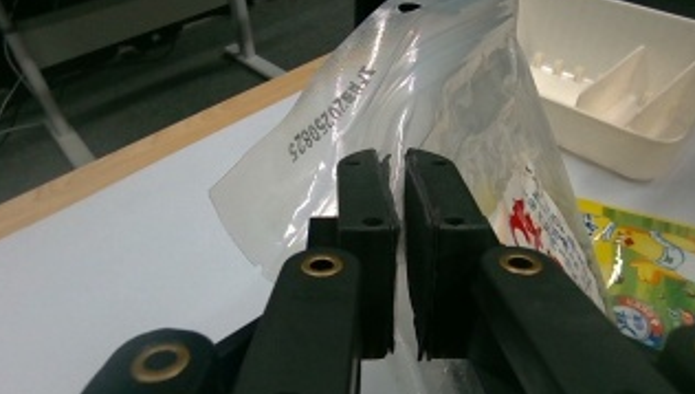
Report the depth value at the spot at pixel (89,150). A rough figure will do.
Approx. 5 ft
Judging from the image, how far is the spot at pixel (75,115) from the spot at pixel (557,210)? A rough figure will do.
Approx. 6 ft
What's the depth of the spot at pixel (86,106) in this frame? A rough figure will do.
Approx. 6 ft
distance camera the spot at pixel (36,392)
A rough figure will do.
Approx. 1 ft
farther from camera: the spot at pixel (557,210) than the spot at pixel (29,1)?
No
